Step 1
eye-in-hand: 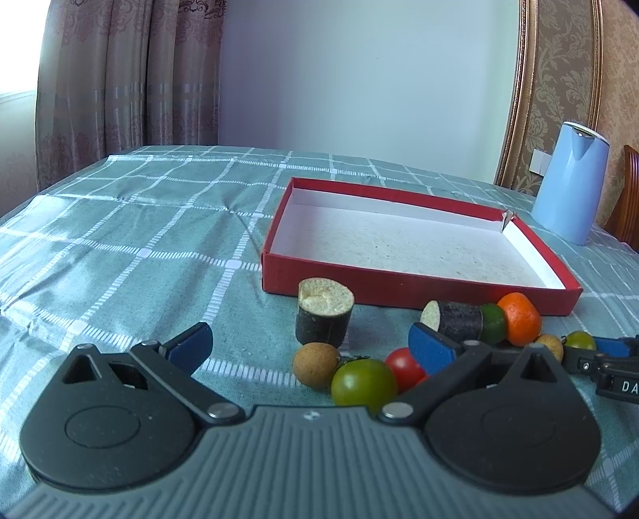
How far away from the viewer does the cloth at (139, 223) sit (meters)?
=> 0.293
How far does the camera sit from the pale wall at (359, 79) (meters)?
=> 1.029
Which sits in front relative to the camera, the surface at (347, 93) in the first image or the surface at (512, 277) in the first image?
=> surface at (512, 277) in the first image
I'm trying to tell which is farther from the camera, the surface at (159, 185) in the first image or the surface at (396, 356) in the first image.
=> surface at (159, 185) in the first image
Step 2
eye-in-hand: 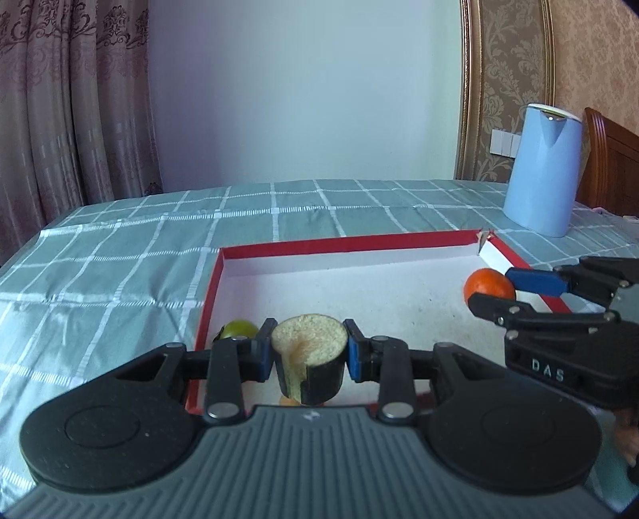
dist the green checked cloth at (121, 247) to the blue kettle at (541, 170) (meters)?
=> 0.705
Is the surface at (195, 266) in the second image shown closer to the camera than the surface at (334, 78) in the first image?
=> Yes
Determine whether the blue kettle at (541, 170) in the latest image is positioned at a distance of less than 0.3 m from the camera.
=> No
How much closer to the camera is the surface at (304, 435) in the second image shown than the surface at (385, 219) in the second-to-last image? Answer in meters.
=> 0.309
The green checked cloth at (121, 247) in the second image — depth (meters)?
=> 0.373
